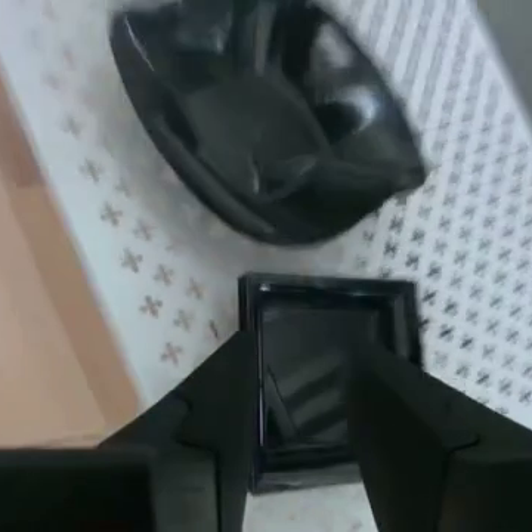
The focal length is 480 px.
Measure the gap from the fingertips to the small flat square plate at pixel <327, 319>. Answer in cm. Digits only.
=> 4.7
